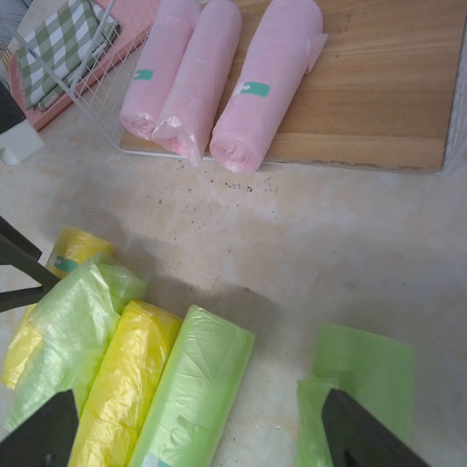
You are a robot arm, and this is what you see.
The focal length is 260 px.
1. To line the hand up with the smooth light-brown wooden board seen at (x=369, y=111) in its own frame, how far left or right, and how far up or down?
right 127 millimeters / up 86 millimeters
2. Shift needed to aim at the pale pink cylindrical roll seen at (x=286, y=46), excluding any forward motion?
right 61 millimeters / up 127 millimeters
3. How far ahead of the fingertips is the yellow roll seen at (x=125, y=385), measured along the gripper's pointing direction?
56 millimeters
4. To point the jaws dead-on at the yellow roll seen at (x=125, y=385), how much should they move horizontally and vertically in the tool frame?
left 52 millimeters / down 67 millimeters
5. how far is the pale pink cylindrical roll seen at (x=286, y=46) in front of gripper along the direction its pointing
178 millimeters
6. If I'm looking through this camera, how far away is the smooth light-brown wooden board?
201 millimeters
